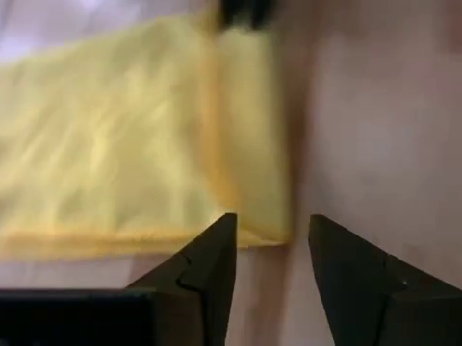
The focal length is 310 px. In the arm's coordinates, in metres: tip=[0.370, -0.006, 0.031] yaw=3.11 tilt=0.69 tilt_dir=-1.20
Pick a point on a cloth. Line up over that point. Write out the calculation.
Cloth: pixel (115, 135)
Spot straight below the gripper: (299, 238)
Error right in the image ≈ -0.109 m
Error up in the image ≈ 0.066 m
Image right, in the arm's axes = (cos(yaw), sin(yaw)) = (cos(3.11), sin(3.11)) = (-1.000, 0.032)
Image up, in the arm's axes = (-sin(yaw), cos(yaw)) = (-0.032, -1.000)
Move = error right * image right + error up * image up = -0.109 * (-1.000, 0.032) + 0.066 * (-0.032, -1.000) = (0.107, -0.069) m
New position = tip + move = (0.370, -0.006) + (0.107, -0.069) = (0.477, -0.075) m
Distance to move = sqrt(0.107^2 + (-0.069)^2) = 0.127 m
Lined up before moving (within 0.02 m)? 0.127 >= 0.02, so no
